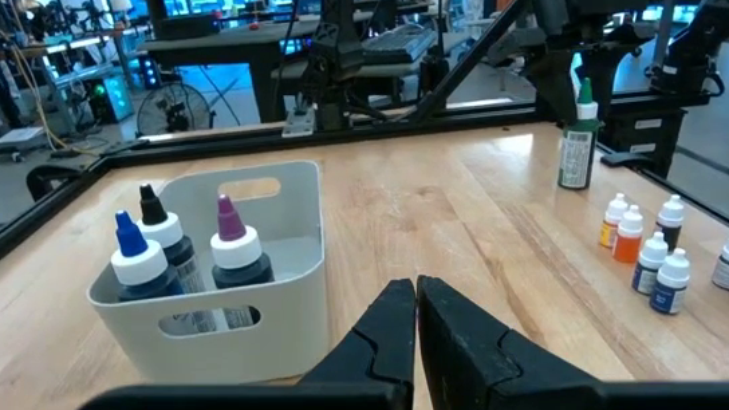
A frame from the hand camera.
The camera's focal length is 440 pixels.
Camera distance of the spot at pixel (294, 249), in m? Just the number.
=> 0.421
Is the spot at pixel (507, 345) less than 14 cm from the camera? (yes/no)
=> yes
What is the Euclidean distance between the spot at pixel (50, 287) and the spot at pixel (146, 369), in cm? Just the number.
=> 21.8
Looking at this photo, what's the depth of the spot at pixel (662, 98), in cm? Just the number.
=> 71.4
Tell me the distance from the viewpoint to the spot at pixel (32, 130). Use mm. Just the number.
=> 4072
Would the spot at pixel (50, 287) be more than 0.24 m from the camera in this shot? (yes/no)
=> yes
